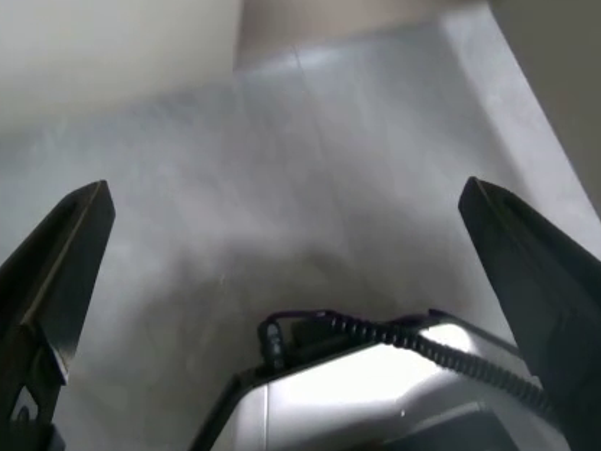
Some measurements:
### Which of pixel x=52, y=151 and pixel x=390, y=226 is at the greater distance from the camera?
pixel x=390, y=226

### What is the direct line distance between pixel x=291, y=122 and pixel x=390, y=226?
0.216 metres

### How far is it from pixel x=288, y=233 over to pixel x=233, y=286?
0.111 metres

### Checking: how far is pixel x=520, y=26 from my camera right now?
0.639 metres

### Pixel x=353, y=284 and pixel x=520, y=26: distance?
0.411 metres

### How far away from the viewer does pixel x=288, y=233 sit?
0.691 metres

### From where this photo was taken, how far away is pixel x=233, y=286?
0.670 metres

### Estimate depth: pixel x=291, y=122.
0.704 metres

